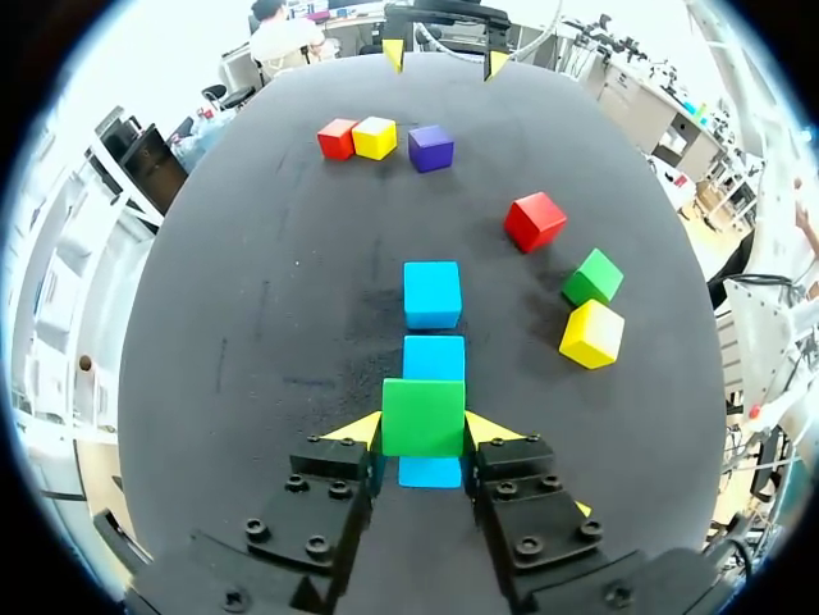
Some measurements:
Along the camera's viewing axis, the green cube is 0.09 meters out.
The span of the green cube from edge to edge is 0.03 meters.
